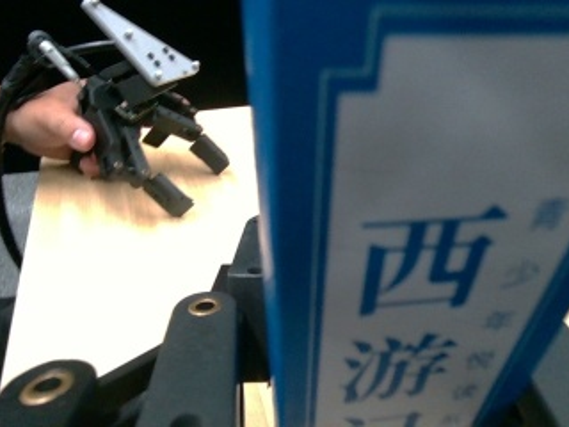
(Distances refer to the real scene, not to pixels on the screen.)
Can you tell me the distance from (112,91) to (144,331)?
0.198 metres

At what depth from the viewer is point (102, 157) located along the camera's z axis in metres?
0.317

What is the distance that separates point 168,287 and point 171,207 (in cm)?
7.9

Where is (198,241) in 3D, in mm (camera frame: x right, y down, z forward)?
(-71, 23, 324)

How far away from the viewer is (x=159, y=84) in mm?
312

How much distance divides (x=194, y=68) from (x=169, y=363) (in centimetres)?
32.3

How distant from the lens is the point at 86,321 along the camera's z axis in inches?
10.06

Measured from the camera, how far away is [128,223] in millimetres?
340

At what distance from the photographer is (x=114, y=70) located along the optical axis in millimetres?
317

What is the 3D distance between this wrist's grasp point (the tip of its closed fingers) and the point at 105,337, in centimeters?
19.7

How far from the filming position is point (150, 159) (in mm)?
434

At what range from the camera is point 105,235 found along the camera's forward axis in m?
0.326

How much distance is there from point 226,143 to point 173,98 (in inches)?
3.99

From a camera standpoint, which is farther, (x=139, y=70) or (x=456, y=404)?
(x=139, y=70)

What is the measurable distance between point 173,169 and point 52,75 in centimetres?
13.4

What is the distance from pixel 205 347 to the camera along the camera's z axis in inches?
2.55

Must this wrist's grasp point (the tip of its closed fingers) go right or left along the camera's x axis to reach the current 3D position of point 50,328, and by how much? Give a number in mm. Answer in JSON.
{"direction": "left", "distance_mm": 162}

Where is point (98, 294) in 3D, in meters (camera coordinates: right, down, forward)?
(-0.128, 0.056, 0.274)

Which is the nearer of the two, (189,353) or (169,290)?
(189,353)

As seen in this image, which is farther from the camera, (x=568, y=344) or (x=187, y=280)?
(x=187, y=280)

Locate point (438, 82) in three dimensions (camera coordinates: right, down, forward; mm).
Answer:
(14, -12, 34)

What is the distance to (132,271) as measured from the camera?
0.293 m

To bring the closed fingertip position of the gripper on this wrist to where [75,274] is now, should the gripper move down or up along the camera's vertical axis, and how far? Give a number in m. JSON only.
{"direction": "down", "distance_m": 0.038}

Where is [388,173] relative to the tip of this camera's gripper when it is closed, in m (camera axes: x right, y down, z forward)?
(-0.004, -0.011, -0.073)

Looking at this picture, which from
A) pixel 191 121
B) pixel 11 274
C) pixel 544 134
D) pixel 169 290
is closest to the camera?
pixel 544 134

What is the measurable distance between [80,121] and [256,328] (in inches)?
12.04

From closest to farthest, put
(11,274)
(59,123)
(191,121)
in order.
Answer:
(59,123) → (191,121) → (11,274)
